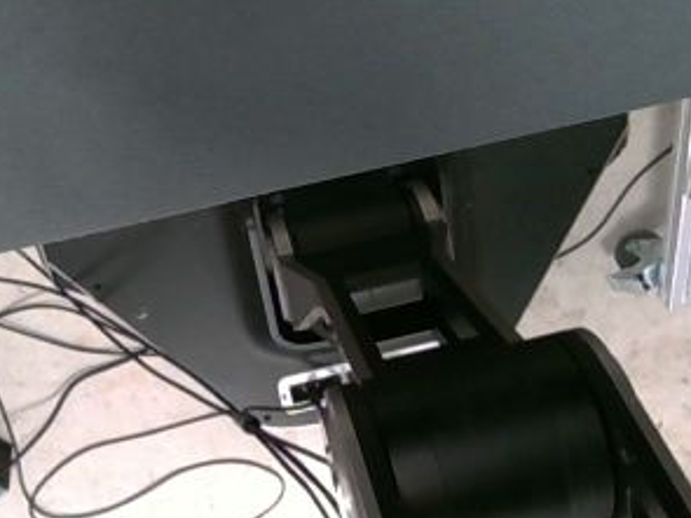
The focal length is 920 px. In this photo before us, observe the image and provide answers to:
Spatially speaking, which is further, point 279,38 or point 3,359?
point 3,359

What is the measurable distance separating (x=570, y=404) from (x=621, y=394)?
0.094 feet

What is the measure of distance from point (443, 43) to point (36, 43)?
0.10 metres

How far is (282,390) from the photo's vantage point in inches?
41.69

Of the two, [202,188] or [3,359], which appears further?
[3,359]

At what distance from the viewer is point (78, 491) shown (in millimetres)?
1538

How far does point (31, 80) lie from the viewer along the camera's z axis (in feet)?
0.72

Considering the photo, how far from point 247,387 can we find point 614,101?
2.737ft

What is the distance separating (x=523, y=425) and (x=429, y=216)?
1.325 feet

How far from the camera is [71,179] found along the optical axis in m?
0.23

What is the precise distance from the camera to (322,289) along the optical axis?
2.647 feet

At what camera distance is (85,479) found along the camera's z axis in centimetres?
152.8

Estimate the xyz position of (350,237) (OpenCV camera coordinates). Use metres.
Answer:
(0.003, -0.020, 0.884)

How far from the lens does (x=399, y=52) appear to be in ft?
0.78

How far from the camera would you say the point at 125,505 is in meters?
1.58

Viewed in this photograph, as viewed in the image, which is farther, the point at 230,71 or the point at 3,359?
the point at 3,359

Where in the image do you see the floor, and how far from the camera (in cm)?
(85,465), 151.0 cm

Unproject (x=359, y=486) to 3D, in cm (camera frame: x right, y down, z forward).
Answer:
(0.7, 12.7, 50.9)
